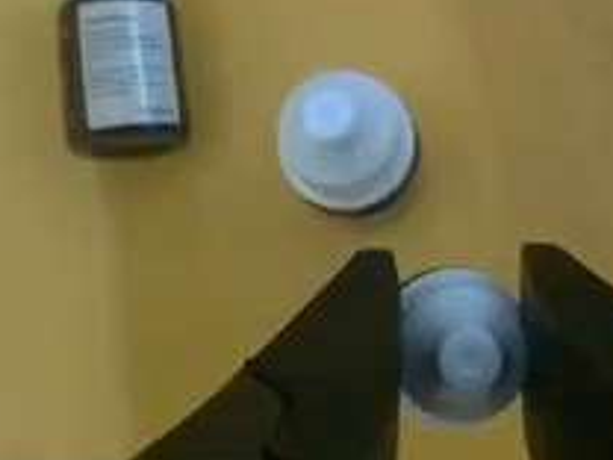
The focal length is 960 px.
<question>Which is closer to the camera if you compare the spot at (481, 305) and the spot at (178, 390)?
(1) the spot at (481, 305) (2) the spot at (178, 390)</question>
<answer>1</answer>
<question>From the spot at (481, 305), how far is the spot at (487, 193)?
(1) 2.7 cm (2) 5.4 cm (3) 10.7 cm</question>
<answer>2</answer>
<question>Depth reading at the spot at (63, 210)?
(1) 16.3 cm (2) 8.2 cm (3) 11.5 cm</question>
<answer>1</answer>
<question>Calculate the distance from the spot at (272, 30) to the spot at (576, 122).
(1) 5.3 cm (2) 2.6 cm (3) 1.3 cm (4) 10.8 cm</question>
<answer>1</answer>
